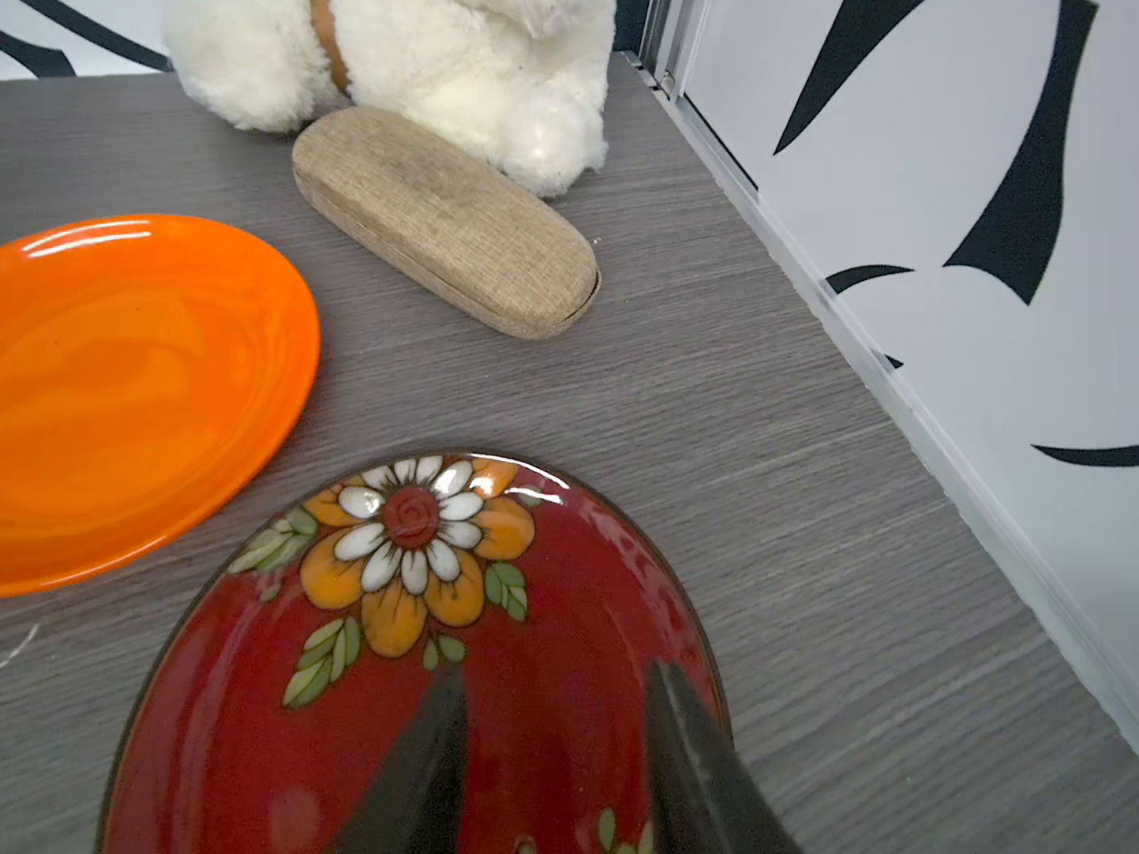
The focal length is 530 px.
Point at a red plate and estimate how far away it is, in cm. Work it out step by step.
Location: (410, 627)
Endpoints: (165, 652), (710, 652)
Apparent size = 710 − 165 = 545 px
Physical size ≈ 15.2 cm
Depth = focal length × physical size / apparent size = 530 × 15.2 / 545 = 14.8 cm
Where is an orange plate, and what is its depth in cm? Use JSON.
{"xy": [68, 398], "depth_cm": 19.6}
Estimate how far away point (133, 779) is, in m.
0.128
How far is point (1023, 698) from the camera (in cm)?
18.3
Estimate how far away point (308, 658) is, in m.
0.154
